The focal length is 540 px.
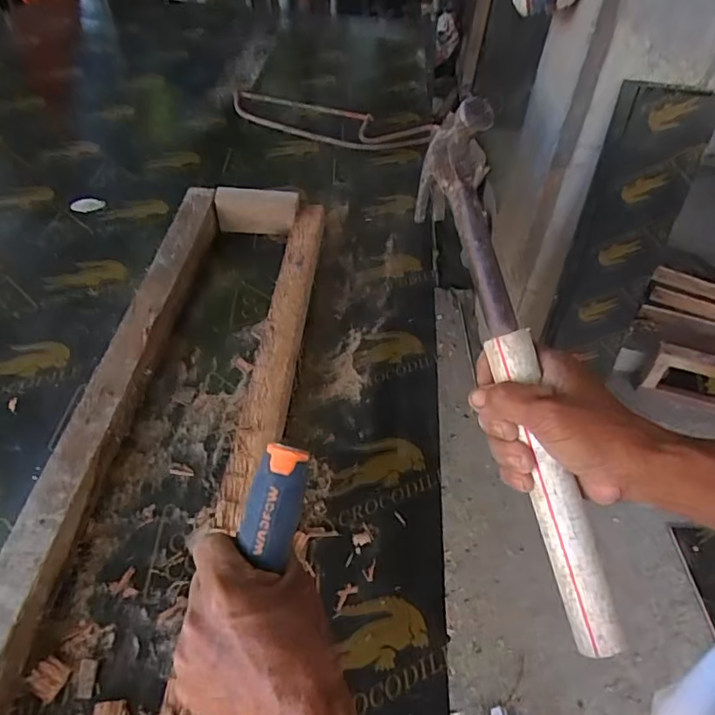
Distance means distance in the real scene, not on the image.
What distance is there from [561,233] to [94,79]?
1223 millimetres

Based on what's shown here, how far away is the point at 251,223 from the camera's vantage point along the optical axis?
80.0cm

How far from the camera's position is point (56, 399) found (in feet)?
2.02

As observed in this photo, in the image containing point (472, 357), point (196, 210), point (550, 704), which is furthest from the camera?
point (472, 357)

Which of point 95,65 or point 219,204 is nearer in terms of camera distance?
point 219,204

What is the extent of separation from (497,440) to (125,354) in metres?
0.41

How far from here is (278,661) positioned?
29.0 centimetres

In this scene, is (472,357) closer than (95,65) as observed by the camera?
No

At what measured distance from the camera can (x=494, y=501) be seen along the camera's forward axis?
1481 millimetres

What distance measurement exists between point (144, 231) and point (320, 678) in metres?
0.69

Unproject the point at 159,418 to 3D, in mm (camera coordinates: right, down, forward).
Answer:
(-213, 65, 582)

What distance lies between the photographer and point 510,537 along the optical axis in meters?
1.41

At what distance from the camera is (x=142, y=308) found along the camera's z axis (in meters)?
0.63

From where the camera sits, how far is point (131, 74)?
117.8 cm

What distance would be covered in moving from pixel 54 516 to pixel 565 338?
139.7 centimetres

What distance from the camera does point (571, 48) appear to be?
1227mm

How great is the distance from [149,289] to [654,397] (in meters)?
1.65

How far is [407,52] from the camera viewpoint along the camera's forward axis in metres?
1.33

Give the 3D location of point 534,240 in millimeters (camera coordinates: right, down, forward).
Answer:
(515, -339, 1570)

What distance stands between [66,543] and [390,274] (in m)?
0.52

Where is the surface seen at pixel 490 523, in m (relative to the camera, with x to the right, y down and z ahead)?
(0.355, 0.442, 1.439)

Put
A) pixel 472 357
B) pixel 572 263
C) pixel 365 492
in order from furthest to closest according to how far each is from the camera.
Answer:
pixel 472 357 → pixel 572 263 → pixel 365 492

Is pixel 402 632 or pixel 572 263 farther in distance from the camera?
pixel 572 263
